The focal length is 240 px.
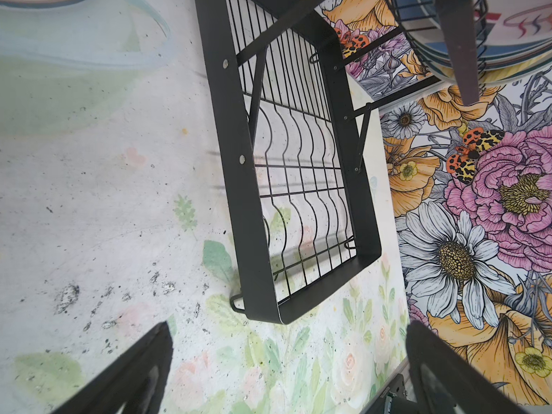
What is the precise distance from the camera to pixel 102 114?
0.704 ft

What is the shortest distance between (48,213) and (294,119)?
316 millimetres

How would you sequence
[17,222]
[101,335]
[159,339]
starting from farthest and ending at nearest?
1. [101,335]
2. [17,222]
3. [159,339]

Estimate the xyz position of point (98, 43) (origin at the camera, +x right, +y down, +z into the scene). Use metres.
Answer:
(-0.158, -0.136, 0.220)

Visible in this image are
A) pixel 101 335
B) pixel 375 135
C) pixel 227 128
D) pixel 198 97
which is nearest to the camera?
pixel 101 335

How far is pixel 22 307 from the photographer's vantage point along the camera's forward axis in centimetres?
16.7

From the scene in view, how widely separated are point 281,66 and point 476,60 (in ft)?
0.900

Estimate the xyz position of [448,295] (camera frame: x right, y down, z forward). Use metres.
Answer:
(0.502, 0.239, 0.669)

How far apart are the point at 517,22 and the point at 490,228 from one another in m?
0.614

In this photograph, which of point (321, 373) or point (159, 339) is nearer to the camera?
point (159, 339)

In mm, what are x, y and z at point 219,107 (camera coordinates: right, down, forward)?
(-60, -100, 258)

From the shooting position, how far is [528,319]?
55.3cm

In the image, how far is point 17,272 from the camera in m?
0.168

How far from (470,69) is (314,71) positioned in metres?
0.311

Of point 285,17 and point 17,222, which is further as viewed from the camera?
point 285,17

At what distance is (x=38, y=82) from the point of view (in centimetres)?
18.8

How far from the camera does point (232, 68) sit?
0.238m

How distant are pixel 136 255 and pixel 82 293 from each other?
4.1 centimetres

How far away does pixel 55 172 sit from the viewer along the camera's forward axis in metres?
0.187

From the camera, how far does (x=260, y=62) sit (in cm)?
22.3

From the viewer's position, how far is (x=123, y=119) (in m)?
0.225

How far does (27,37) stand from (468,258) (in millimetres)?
895

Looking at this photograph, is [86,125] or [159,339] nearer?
[159,339]
